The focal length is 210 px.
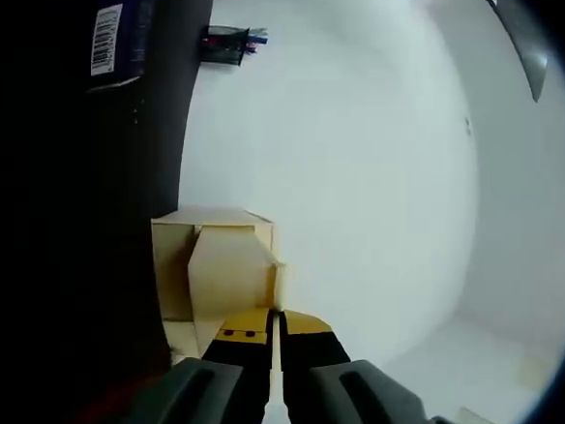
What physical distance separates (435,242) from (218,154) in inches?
27.29

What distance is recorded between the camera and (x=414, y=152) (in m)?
0.477

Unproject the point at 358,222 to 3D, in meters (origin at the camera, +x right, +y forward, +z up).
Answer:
(0.165, 0.424, -0.021)

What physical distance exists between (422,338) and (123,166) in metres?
1.101

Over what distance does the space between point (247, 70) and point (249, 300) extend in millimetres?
387

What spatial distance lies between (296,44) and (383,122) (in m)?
0.282

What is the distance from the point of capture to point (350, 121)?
1.307 ft

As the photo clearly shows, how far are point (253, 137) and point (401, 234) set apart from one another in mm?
437

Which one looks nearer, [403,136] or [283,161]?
[283,161]

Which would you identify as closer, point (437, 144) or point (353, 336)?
point (353, 336)

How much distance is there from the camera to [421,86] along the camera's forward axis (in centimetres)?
48.8

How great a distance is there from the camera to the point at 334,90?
0.381 meters

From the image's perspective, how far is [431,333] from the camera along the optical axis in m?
0.666

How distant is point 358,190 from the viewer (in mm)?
417

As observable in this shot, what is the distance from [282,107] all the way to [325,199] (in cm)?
19.5

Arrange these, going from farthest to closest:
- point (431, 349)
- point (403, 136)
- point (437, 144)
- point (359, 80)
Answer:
point (431, 349), point (437, 144), point (403, 136), point (359, 80)

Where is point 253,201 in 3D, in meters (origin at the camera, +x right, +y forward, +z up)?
(-0.049, 0.348, 0.018)

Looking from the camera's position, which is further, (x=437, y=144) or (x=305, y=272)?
(x=437, y=144)

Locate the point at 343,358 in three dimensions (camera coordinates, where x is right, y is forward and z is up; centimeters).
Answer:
(2.3, 6.0, -5.5)

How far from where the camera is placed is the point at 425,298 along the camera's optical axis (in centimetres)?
56.8

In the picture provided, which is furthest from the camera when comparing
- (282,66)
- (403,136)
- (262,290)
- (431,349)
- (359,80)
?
(431,349)

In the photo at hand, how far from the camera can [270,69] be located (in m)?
0.332

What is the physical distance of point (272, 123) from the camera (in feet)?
1.131
